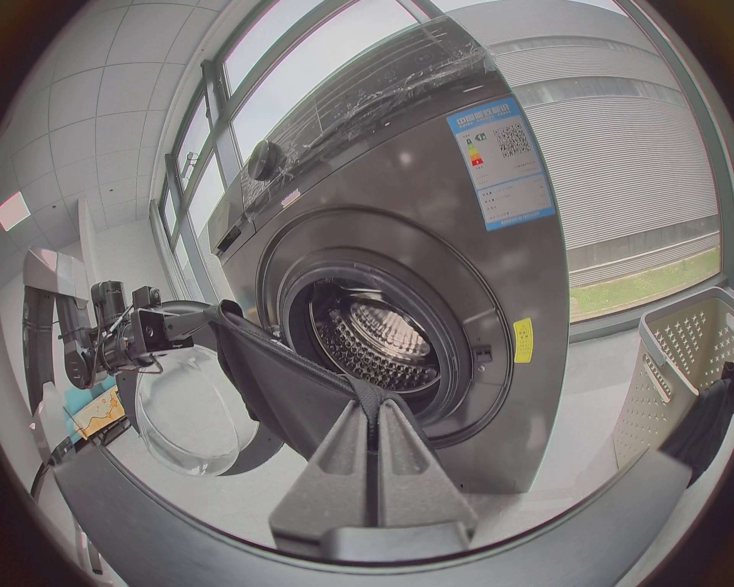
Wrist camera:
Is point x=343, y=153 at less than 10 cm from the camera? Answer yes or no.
no

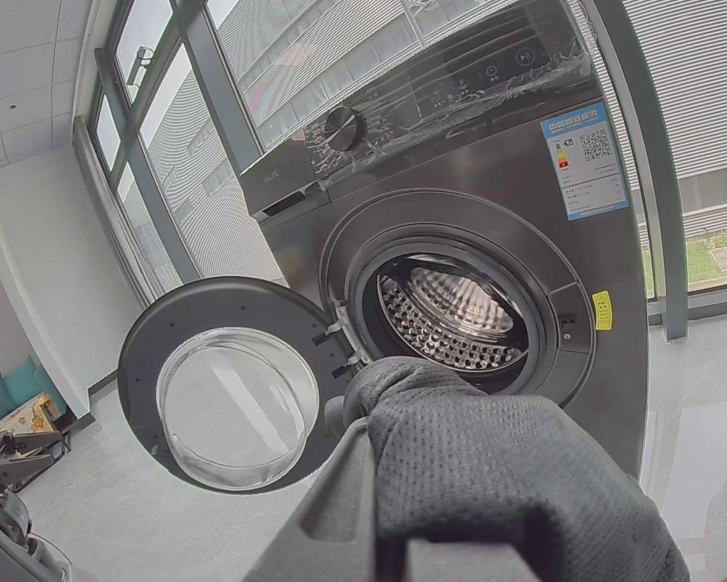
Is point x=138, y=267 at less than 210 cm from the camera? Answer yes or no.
no

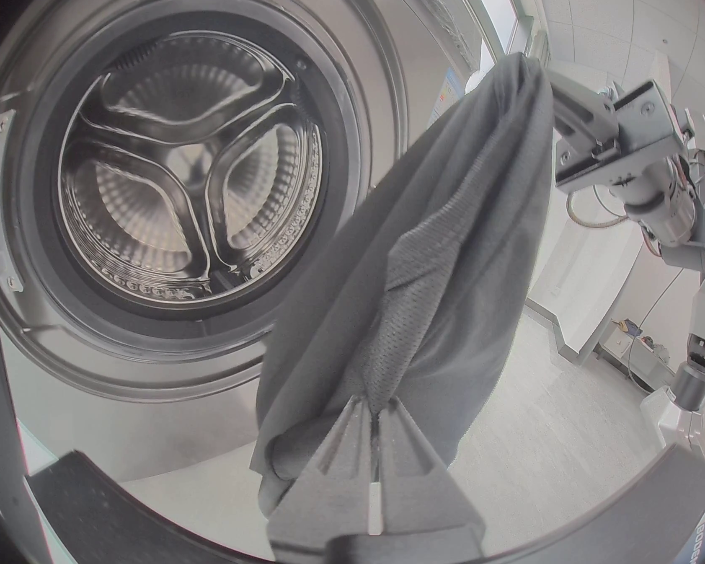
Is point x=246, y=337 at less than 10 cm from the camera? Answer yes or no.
no

